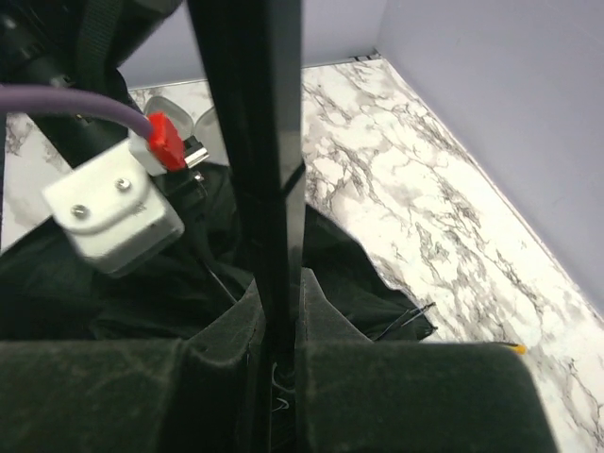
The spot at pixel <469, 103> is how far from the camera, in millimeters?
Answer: The camera is 634mm from the spot at pixel <469, 103>.
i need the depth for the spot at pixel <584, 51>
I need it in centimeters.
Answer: Around 44.9cm.
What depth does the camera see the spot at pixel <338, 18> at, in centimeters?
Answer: About 74.5cm.
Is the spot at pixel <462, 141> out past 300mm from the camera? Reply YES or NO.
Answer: YES
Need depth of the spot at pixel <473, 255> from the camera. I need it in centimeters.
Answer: Roughly 53.0cm from the viewpoint.
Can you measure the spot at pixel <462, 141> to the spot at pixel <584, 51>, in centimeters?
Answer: About 23.5cm apart.
